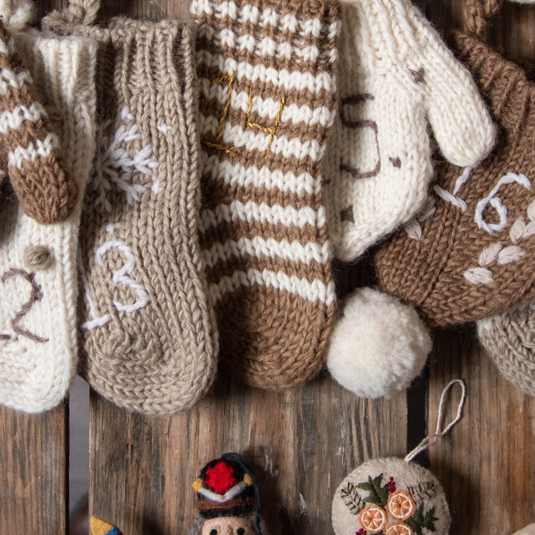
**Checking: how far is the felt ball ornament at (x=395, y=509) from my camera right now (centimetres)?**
Approximately 42.8 centimetres

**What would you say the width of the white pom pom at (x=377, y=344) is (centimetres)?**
Approximately 3.9 centimetres

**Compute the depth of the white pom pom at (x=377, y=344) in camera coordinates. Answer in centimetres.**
Approximately 41.5 centimetres

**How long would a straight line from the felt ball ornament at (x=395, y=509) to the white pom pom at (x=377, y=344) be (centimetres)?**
Approximately 6.6 centimetres

